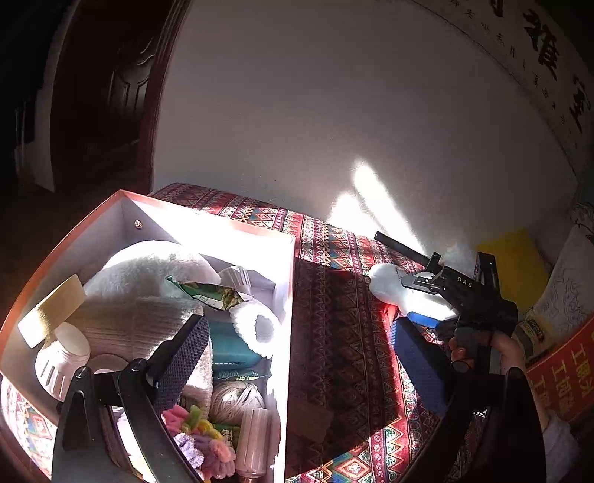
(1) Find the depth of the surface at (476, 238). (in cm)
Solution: 70.1 cm
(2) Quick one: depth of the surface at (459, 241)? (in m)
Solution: 0.692 m
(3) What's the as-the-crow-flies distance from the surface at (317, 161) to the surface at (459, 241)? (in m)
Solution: 0.594 m
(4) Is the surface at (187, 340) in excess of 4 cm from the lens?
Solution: yes
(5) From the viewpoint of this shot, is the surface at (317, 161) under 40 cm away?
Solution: no
